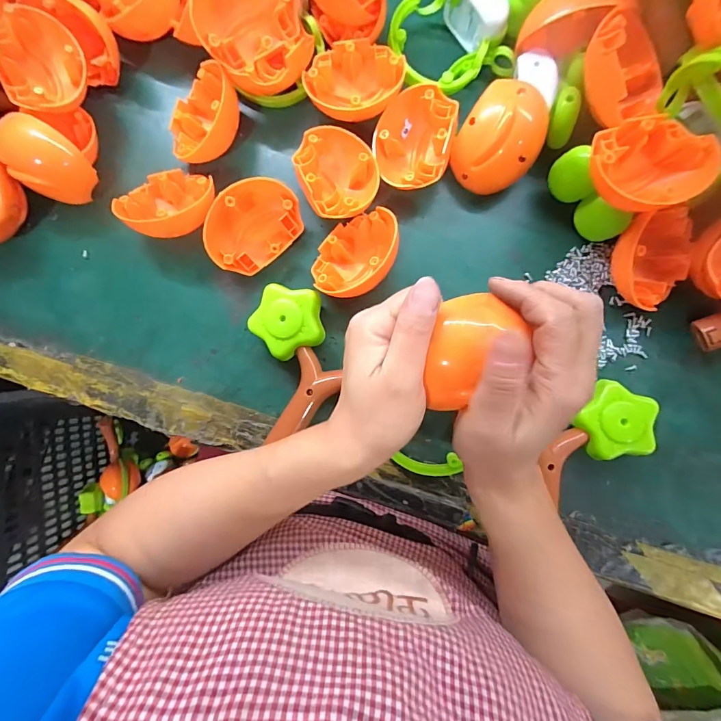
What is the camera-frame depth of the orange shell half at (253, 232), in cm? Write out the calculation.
Opposite edges: (202, 226), (304, 226)
Physical span parallel to the image plane ≈ 9.7 cm
Apparent span = 304 - 202 = 102 px
Focal length ≈ 380 px
Depth = focal length × physical span / apparent span = 380 × 9.7 / 102 = 36.1 cm
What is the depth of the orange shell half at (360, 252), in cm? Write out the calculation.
Opposite edges: (393, 212), (321, 293)
Physical span parallel to the image plane ≈ 10.2 cm
Apparent span = √((393 - 321)² + (293 - 212)²) = 108 px
Depth = focal length × physical span / apparent span = 380 × 10.2 / 108 = 35.9 cm
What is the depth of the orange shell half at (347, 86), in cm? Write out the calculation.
Opposite edges: (302, 80), (404, 80)
Physical span parallel to the image plane ≈ 9.9 cm
Apparent span = 404 - 302 = 102 px
Depth = focal length × physical span / apparent span = 380 × 9.9 / 102 = 36.9 cm
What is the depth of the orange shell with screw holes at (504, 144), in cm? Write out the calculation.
Opposite edges: (532, 86), (469, 191)
Physical span parallel to the image plane ≈ 11.0 cm
Apparent span = √((532 - 469)² + (191 - 86)²) = 122 px
Depth = focal length × physical span / apparent span = 380 × 11.0 / 122 = 34.3 cm
